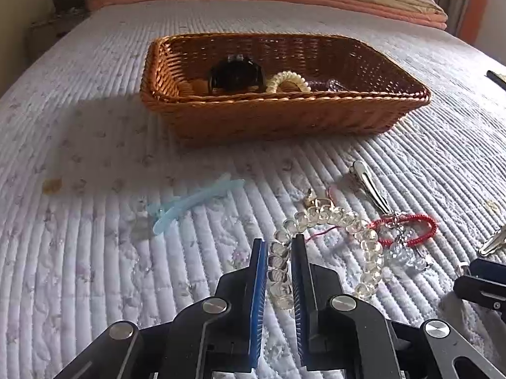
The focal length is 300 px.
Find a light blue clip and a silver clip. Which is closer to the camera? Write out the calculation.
Light blue clip: pixel (164, 214), depth ≈ 19.0 cm
Silver clip: pixel (360, 174), depth ≈ 25.2 cm
Depths: 19.0 < 25.2
Answer: light blue clip
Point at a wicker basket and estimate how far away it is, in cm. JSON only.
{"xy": [336, 57], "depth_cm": 40.5}
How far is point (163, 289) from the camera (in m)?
0.161
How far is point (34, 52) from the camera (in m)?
1.160
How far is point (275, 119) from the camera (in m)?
0.258
